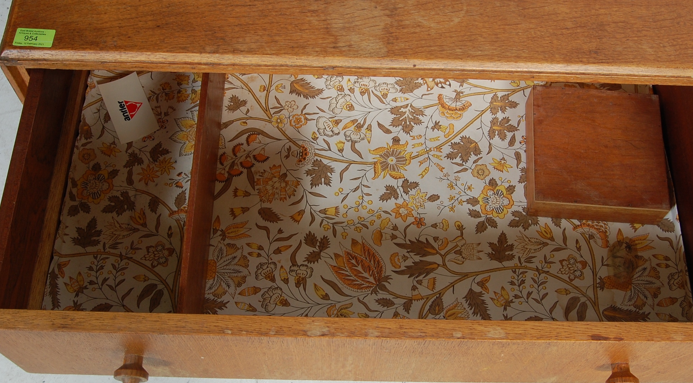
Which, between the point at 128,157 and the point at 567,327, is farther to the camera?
the point at 128,157

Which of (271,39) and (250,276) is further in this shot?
(250,276)

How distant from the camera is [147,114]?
1.11 metres

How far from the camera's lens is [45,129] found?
926mm

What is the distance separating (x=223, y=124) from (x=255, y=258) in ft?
0.87

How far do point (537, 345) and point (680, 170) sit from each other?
484 millimetres

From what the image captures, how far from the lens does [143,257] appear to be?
1.02 meters

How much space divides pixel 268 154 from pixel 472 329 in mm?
517

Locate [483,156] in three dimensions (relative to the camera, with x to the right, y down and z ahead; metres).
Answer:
(0.25, -0.06, 1.11)

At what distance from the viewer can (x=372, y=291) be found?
3.30ft

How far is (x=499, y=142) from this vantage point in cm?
112

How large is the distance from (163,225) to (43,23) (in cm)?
36

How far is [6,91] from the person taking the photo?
1.33 meters

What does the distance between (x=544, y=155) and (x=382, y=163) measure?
283mm

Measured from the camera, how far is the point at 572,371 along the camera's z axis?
0.89 m

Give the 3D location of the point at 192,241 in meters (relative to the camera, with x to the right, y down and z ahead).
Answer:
(-0.22, 0.07, 0.88)

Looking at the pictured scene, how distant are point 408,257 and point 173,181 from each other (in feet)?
1.40

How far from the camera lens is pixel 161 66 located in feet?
2.75

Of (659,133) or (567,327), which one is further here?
(659,133)

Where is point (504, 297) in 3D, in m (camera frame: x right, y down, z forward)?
(0.26, 0.17, 1.00)

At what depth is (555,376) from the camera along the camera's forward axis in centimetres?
93
